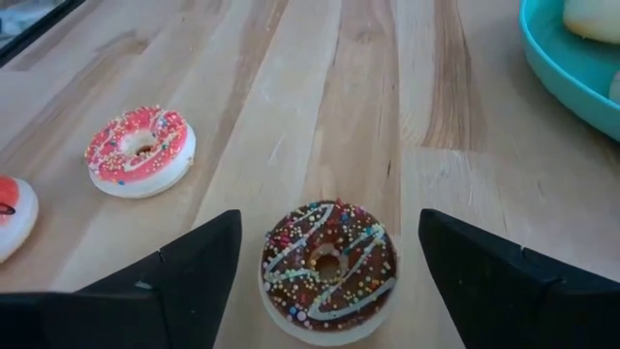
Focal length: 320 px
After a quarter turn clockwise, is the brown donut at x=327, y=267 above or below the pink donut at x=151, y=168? Below.
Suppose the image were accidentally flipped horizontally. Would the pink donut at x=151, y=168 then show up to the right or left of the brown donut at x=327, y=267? Right.
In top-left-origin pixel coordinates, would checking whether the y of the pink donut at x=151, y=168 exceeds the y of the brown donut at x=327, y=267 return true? No.
